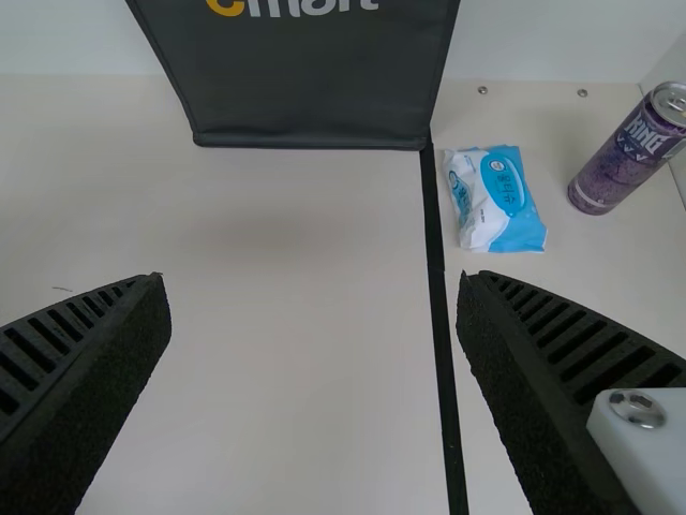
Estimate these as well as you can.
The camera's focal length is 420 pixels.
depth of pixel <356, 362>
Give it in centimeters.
42.5 centimeters
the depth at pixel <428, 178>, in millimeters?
524 millimeters
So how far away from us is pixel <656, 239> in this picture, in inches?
19.3 inches
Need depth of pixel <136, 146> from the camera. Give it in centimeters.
53.9 centimeters
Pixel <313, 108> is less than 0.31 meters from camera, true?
No
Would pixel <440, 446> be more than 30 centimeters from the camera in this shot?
Yes
